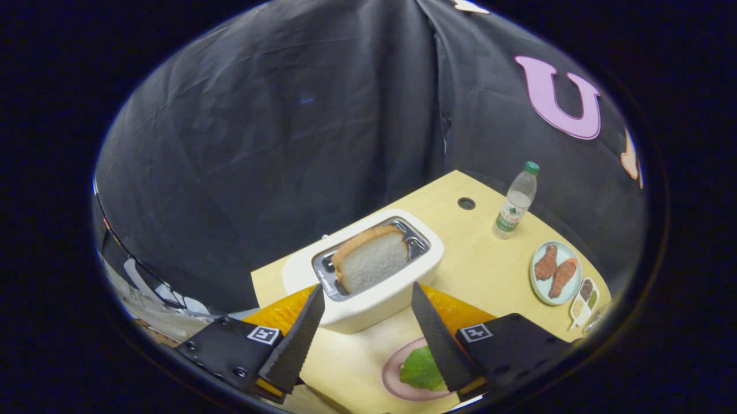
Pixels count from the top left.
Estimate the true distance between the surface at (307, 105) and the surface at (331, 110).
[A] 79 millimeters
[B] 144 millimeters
[A] 79 millimeters
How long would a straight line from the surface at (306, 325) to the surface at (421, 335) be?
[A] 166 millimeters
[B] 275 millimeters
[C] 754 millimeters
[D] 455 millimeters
[B] 275 millimeters
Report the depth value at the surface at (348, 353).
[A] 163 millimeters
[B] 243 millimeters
[B] 243 millimeters
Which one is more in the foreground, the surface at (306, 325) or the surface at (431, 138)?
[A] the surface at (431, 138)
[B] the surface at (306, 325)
[B] the surface at (306, 325)
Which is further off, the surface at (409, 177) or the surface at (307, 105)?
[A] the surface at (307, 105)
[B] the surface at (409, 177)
[B] the surface at (409, 177)
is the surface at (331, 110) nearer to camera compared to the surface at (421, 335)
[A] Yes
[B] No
[B] No
